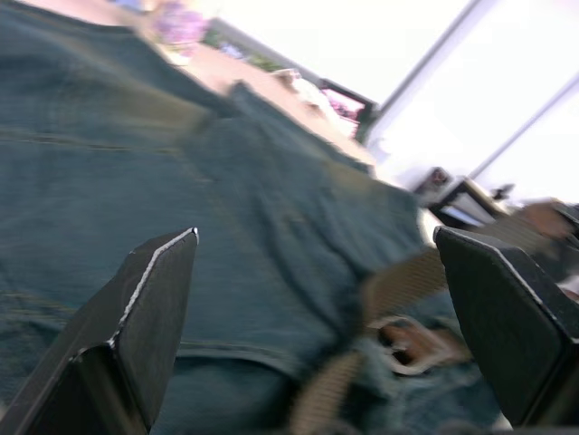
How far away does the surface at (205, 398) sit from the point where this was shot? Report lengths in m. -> 0.145 m.
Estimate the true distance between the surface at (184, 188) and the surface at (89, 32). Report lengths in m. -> About 0.219 m, straight-line.
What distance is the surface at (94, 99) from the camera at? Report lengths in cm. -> The surface at (94, 99) sits about 24.4 cm away.
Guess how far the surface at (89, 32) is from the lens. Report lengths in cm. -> Somewhere near 33.9 cm.
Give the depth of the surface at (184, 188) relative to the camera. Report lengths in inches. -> 9.7 in, roughly.
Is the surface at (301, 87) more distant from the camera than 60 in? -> No
